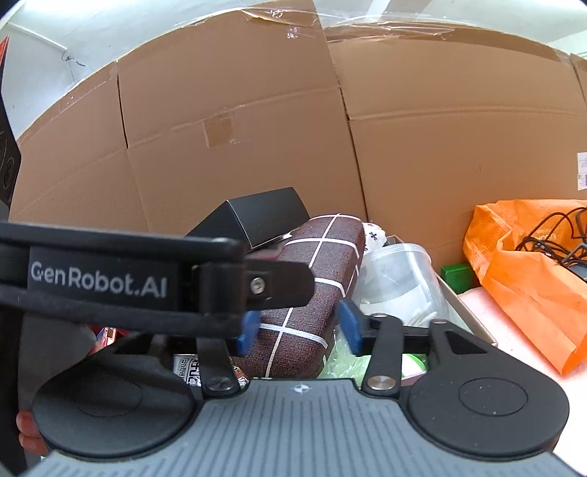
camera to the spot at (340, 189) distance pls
15.3 inches
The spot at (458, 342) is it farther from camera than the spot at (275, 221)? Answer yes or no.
no
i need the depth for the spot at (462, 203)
15.4 inches
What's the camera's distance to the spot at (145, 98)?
13.1 inches
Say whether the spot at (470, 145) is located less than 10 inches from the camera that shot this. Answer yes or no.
no
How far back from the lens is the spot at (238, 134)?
14.2 inches
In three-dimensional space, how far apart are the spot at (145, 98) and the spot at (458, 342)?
18.1 inches
